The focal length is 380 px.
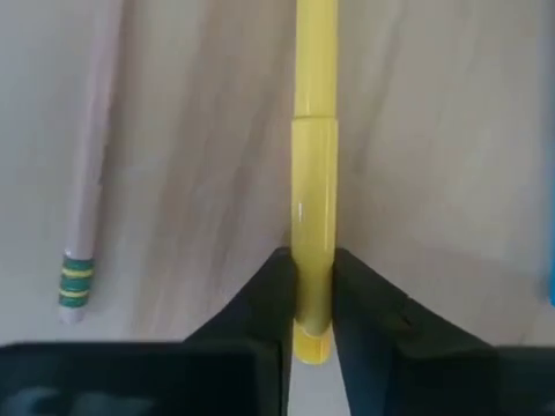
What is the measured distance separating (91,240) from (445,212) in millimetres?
96

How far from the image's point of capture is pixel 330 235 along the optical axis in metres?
0.089

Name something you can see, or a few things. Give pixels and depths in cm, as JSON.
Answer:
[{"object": "yellow pen", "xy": [311, 138], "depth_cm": 8.7}, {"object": "pencil", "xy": [93, 150], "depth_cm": 9.5}]

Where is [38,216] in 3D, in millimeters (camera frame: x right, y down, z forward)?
(-63, 2, 98)

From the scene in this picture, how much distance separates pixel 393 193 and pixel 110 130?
75 millimetres

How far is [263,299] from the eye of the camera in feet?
0.238

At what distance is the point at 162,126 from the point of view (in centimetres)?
9.3

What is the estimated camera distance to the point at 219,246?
0.326ft

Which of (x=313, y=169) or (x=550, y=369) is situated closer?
(x=550, y=369)

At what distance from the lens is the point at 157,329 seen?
4.21 inches

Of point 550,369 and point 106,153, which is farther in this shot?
point 106,153

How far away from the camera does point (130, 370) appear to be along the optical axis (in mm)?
34

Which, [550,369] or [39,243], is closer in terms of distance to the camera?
[550,369]

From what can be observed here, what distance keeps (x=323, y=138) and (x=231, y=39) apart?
0.102 ft

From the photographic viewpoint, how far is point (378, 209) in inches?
3.89

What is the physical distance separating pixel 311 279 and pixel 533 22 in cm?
8.3

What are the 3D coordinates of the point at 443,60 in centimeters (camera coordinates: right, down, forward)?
(4.1, -3.7, 9.3)

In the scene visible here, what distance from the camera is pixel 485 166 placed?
0.097 metres
